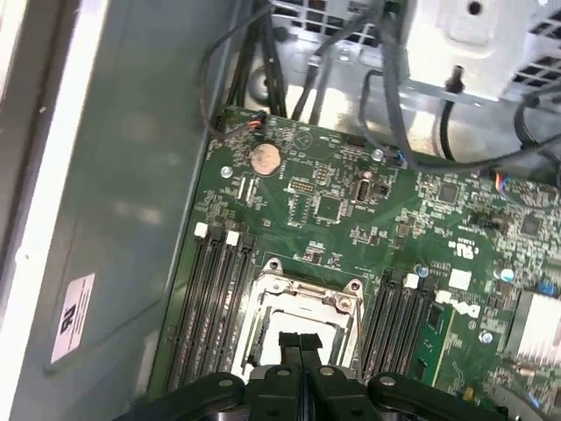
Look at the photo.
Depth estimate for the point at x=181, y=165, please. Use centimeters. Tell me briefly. Looking through the camera, the point at x=181, y=165 is about 20.2 centimeters away.
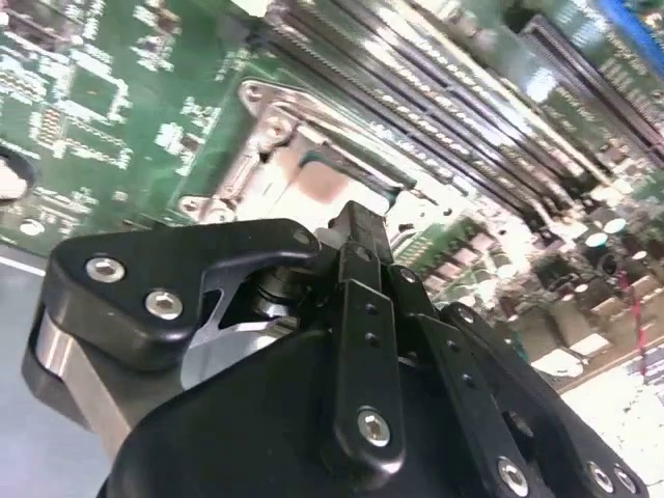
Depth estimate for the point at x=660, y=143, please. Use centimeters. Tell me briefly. Looking through the camera, the point at x=660, y=143 is about 15.3 centimeters away.
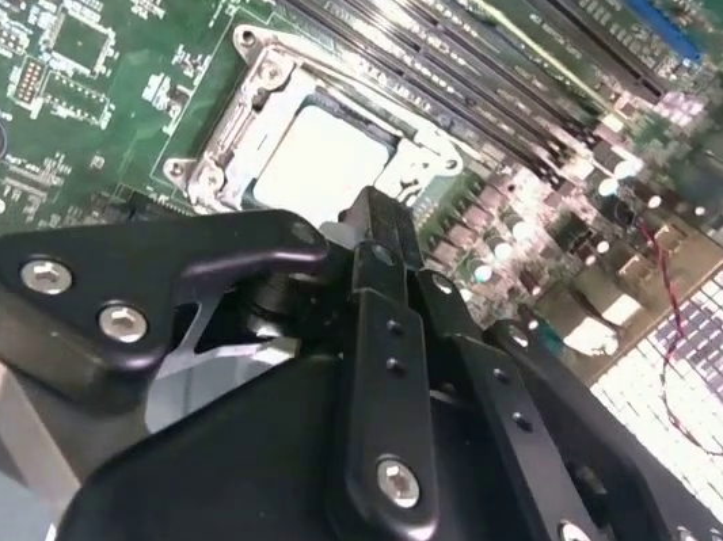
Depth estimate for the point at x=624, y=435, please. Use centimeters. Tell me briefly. Looking through the camera, the point at x=624, y=435 is about 10.0 centimeters away.
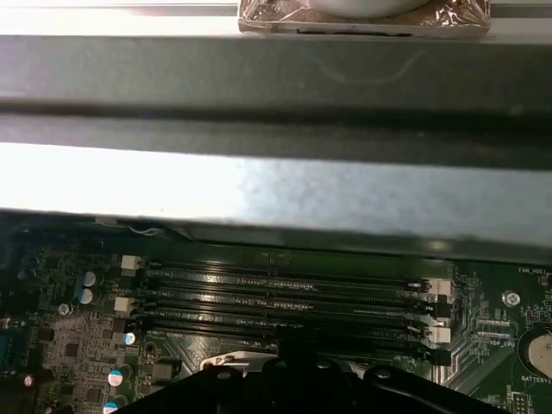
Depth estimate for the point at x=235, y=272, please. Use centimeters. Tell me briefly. Looking through the camera, the point at x=235, y=272 is about 18.1 centimeters away.
